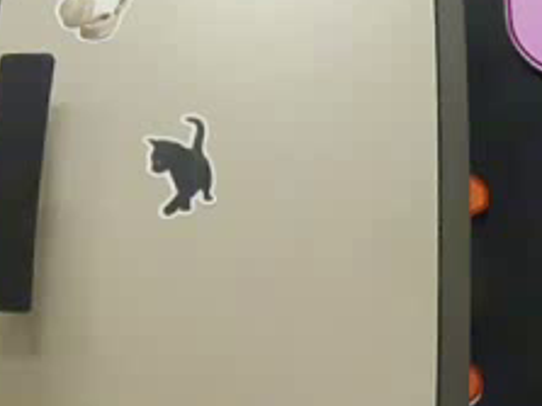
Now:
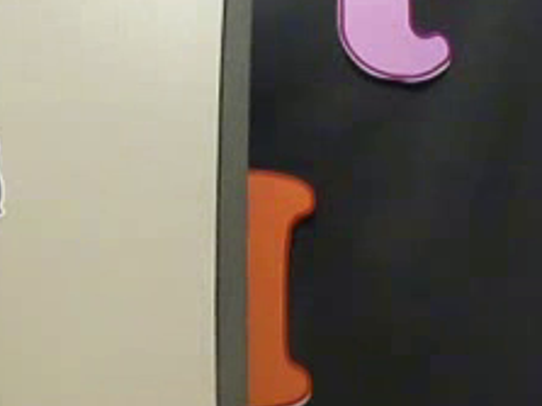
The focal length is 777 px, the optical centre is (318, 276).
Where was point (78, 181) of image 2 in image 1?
[288, 165]
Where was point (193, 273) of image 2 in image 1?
[415, 264]
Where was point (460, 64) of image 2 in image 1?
out of view
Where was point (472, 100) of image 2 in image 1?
out of view
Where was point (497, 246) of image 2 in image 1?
out of view
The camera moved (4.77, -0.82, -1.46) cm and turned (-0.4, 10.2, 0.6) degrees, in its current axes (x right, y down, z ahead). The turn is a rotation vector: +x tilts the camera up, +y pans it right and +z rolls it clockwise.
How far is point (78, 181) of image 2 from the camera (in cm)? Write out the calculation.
Match in image 1: (288, 165)
Lens distortion: too large to triangulate
Depth ≈ 41.6 cm
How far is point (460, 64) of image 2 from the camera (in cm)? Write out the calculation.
Match in image 1: out of view, so can't triangulate
Depth ≈ 105.4 cm
